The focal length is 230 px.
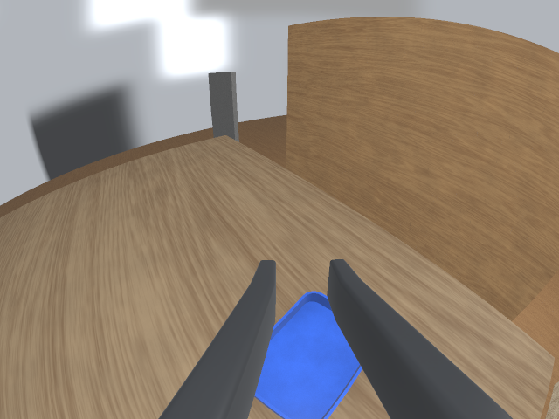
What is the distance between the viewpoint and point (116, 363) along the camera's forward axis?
6.63 inches

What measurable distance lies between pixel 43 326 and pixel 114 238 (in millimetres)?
198

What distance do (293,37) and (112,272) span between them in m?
0.892

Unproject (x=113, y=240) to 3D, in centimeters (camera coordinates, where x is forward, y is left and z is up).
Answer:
(32.8, 28.3, -5.3)

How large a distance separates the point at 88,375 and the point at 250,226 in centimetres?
31.4

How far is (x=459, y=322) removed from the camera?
206 millimetres

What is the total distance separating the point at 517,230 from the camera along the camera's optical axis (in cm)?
32.9

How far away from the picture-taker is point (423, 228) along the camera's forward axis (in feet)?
1.857

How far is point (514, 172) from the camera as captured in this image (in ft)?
1.016

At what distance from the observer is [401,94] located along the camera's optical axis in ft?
1.600

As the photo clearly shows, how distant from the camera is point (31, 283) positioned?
0.222 meters

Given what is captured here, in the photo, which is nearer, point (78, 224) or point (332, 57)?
point (78, 224)

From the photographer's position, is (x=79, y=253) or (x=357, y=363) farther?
(x=79, y=253)

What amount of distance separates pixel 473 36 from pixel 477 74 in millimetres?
89

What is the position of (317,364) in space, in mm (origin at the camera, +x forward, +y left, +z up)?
(188, -36, -149)

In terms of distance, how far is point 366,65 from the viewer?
0.532m

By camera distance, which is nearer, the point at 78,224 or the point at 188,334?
the point at 188,334
